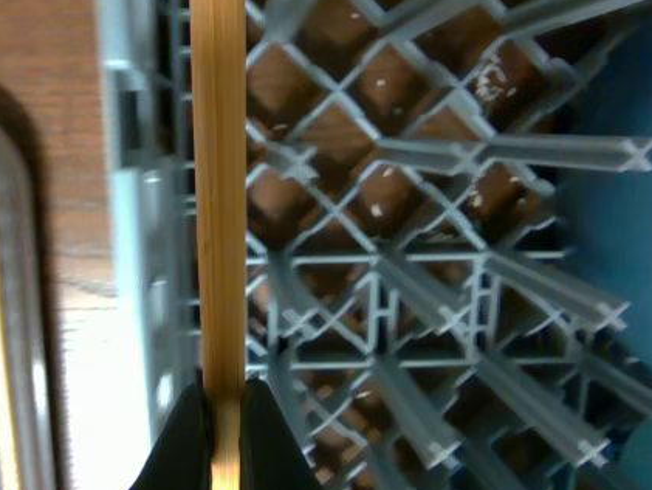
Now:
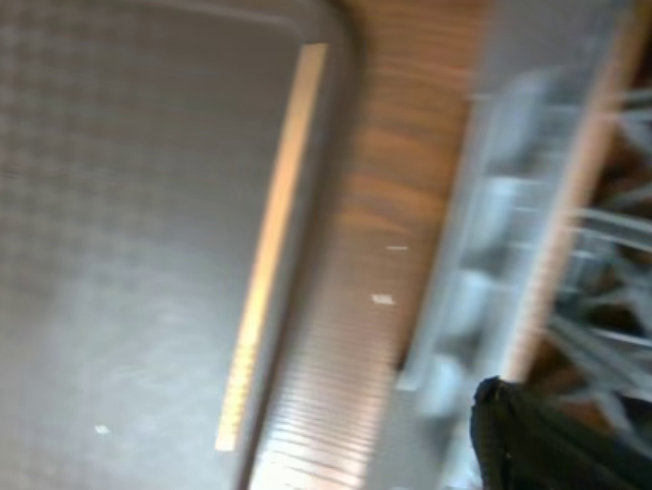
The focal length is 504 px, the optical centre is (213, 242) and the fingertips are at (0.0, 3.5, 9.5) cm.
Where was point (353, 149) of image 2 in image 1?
[51, 233]
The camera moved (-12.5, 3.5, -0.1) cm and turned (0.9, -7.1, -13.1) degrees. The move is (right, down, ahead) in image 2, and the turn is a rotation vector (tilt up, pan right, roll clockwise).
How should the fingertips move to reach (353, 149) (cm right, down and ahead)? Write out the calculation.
In image 1: (51, 233)
Lens distortion: small
With the camera's turn undone = (51, 233) rotated by (-0.9, 7.1, 13.1) degrees = (122, 213)
Parallax in x = 122 - 353 = -231 px
Pixels from centre = 122 - 213 = -91 px
Depth = (focal length × move right - pixels from centre × move ahead) / parallax = (504 × (-12.5) - (-91) × (-0.1)) / (-231) = (-6300 - 9.1) / (-231) = -6309.1 / (-231) = 27.3 cm
Right of the camera = (x - centre x) × depth / focal length = (353 - 213) × 27.3 / 504 = 7.6 cm
Down from the camera = (y - centre y) × depth / focal length = (149 - 242) × 27.3 / 504 = -5.0 cm
Offset = (right, down, depth) - fingertips = (7.6, -5.0, 27.3) - (0.0, 3.5, 9.5) = (7.6, -8.5, 17.8) cm
Between the fingers? no
